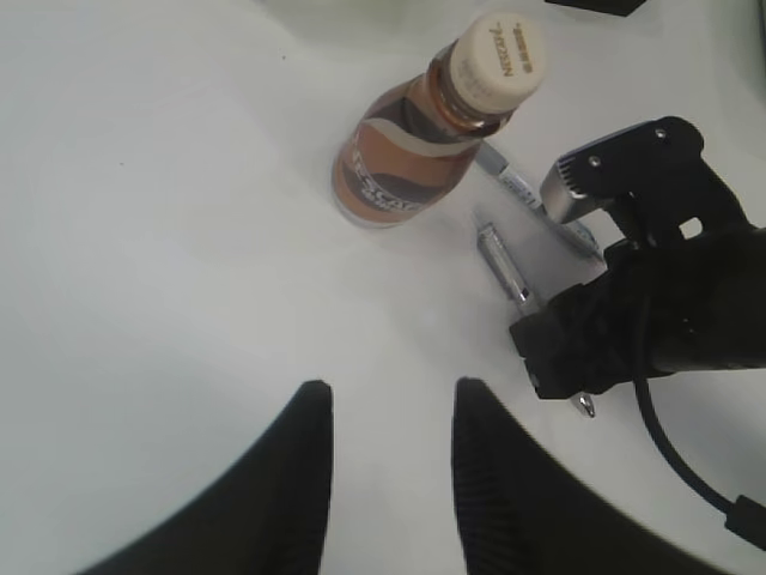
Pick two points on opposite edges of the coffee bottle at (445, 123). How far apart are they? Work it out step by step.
Physical size ≈ 4.5 cm
Edges: (399, 85), (477, 150)
Size in pixels = √((477 − 399)² + (150 − 85)²) = 102 px
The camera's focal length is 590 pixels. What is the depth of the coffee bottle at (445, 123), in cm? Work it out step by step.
Depth = focal length × physical size / size in pixels = 590 × 4.5 / 102 = 26.0 cm
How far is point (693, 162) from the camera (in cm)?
25.0
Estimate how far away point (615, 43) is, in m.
0.438
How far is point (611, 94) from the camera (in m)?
0.429
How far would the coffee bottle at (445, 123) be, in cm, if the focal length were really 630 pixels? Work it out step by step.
Depth = focal length × physical size / size in pixels = 630 × 4.5 / 102 = 27.8 cm
